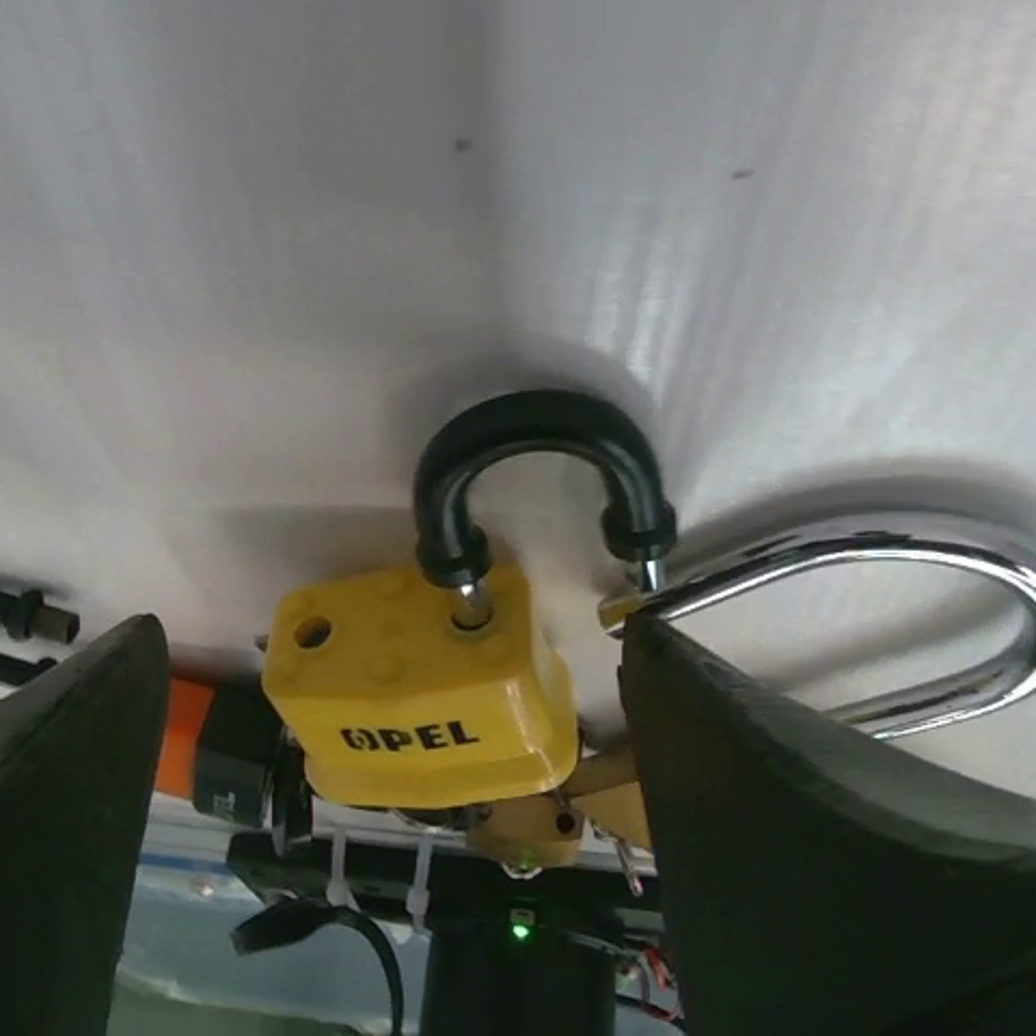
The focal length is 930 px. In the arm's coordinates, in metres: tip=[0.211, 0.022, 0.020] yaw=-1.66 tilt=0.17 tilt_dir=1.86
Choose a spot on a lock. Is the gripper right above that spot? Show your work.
Lock: at (415, 691)
Going straight down, the gripper lands at: (396, 631)
Gap right in the image ≈ 0.005 m
Gap up in the image ≈ 0.000 m
Image right, in the arm's axes = (cos(yaw), sin(yaw)) = (cos(-1.66), sin(-1.66)) = (-0.089, -0.996)
Image up, in the arm's axes = (-sin(yaw), cos(yaw)) = (0.996, -0.089)
Move = gap right · image right + gap up · image up = 0.005 · (-0.089, -0.996) + 0.000 · (0.996, -0.089) = (0.000, -0.005) m
New position = tip + move = (0.211, 0.022) + (0.000, -0.005) = (0.211, 0.017) m
Distance to move = √(0.000² + (-0.005)²) = 0.005 m
Lined up (within 0.02 m)? 0.005 < 0.02, so yes
